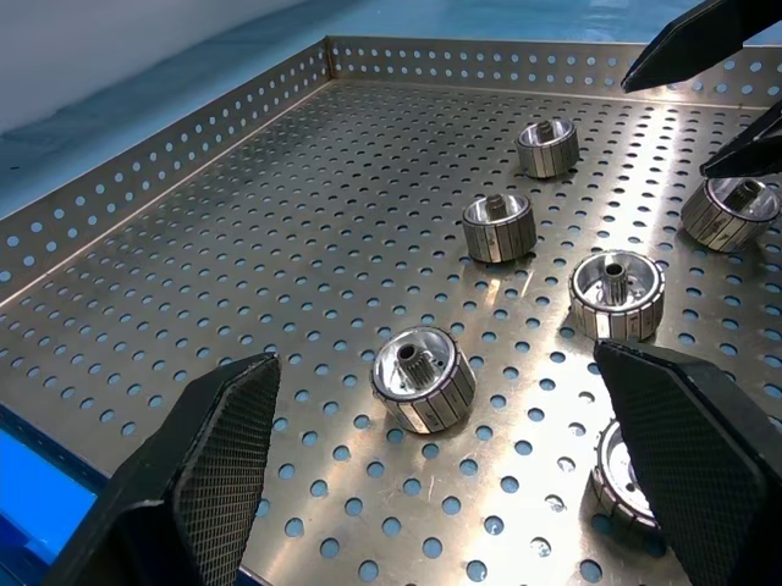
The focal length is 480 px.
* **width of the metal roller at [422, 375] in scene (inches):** 1.5
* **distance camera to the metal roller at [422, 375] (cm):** 19.5
